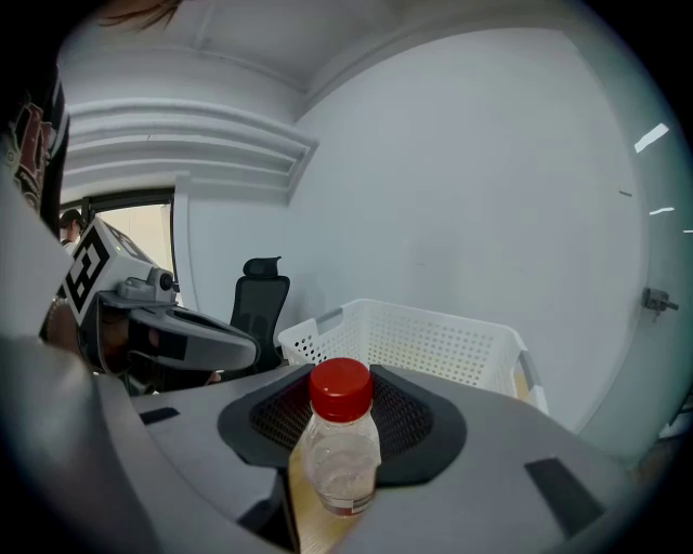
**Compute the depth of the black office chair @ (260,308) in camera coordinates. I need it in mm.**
1034 millimeters

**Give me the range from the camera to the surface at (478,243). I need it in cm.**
59.8 centimeters

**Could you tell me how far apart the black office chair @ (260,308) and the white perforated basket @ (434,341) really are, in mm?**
1054 millimeters

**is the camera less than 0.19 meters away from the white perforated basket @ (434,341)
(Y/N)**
N

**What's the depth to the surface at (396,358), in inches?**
15.0 inches

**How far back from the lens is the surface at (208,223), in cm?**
103.6 centimeters

